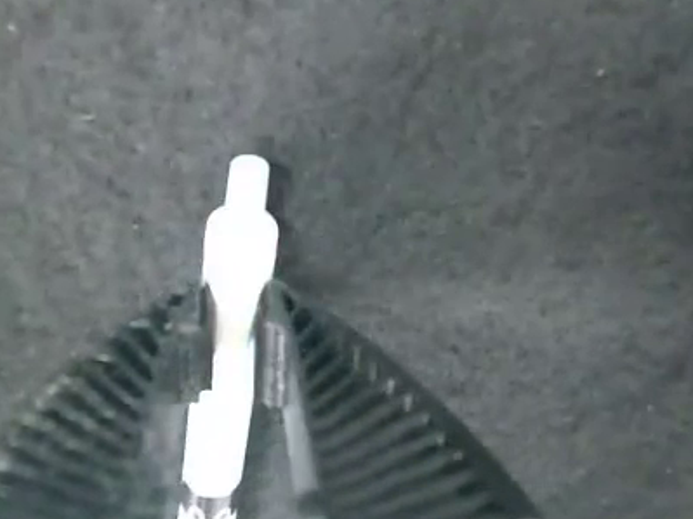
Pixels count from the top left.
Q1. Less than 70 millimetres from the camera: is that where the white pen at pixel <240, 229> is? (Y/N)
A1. N

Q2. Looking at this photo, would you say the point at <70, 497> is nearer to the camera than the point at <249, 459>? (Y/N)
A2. Y

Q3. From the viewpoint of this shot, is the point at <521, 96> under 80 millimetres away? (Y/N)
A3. N

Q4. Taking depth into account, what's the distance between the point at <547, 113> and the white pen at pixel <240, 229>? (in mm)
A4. 48 millimetres

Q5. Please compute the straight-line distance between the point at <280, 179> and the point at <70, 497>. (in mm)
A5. 53 millimetres

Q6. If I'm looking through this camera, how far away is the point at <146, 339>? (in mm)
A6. 115 millimetres

